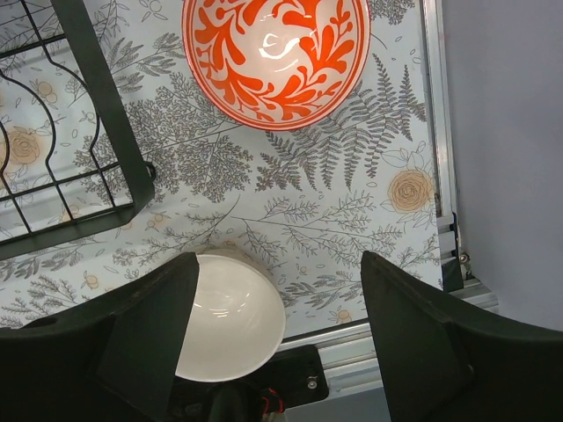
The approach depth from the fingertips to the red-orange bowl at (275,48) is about 174 millimeters.
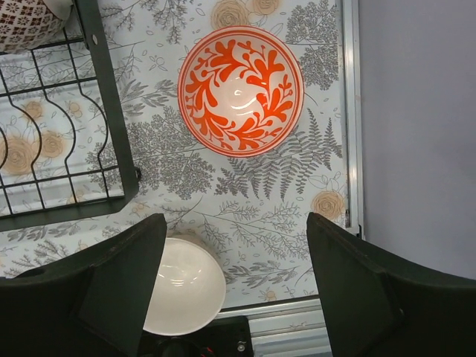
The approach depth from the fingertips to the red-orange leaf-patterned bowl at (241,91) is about 188 millimeters.
